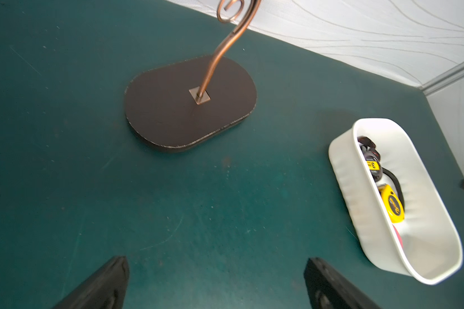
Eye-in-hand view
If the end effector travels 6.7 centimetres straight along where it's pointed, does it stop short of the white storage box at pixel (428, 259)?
Yes
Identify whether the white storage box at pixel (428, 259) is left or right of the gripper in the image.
From what I can see, right.
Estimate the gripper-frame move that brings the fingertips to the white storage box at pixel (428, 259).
You'd move 34.6 centimetres right, 18.3 centimetres down and 14.5 centimetres forward.
